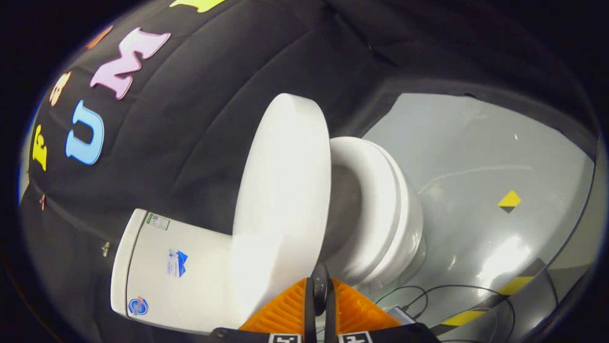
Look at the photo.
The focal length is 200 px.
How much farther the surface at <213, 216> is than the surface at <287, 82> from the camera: 220 millimeters.
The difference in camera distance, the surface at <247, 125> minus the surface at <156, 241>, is 438 millimeters.
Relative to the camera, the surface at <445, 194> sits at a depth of 341 millimeters.
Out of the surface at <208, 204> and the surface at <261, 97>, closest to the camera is the surface at <261, 97>.
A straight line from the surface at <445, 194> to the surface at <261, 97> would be 766 millimeters long.
